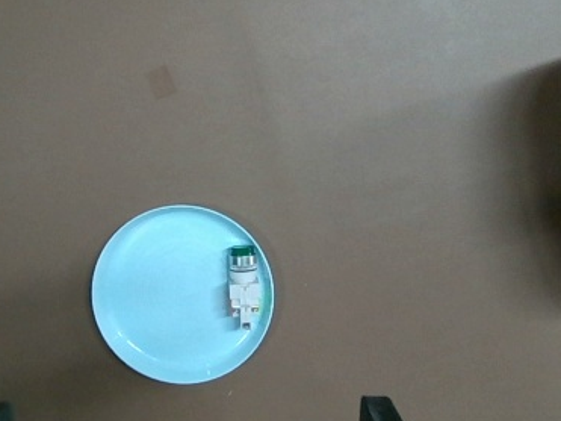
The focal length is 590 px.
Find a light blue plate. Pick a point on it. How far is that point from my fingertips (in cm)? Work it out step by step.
Where the fingertips would meet: pixel (190, 413), depth ≈ 16.4 cm
Light blue plate: pixel (159, 286), depth ≈ 60.3 cm
Ahead = object depth − fingertip depth = 60.3 − 16.4 = 43.9 cm
Right of the fingertips ≈ -5.9 cm
Down from the fingertips ≈ 3.6 cm
Straight-line distance = √(ahead² + right² + down²) = √(43.9² + (-5.9)² + 3.6²) = 44.4 cm
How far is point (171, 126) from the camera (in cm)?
59.1
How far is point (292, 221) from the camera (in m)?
0.597
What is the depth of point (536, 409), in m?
0.608
